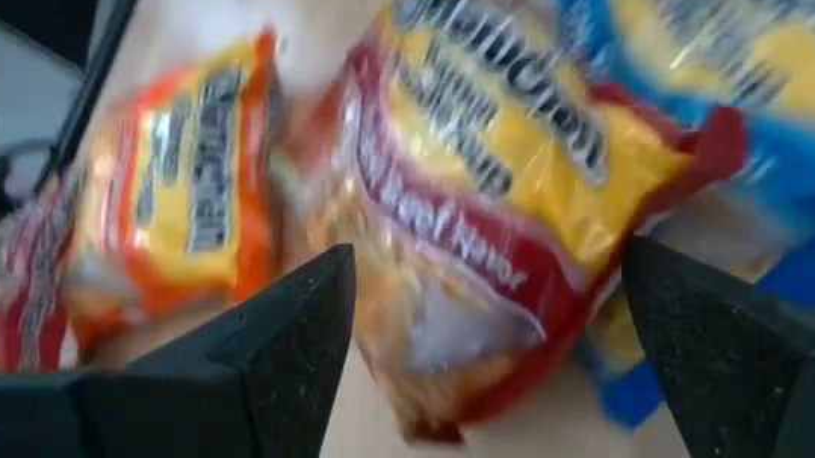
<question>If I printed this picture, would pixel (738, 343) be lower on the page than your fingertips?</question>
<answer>yes</answer>
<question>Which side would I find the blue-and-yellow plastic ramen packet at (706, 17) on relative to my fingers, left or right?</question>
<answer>right</answer>
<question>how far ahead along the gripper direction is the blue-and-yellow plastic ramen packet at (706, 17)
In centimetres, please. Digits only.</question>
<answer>4.0</answer>
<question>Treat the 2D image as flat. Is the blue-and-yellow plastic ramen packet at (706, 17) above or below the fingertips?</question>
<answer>above</answer>
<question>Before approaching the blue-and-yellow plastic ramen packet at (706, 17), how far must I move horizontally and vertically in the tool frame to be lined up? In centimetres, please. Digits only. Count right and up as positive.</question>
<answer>5.9, 5.2</answer>
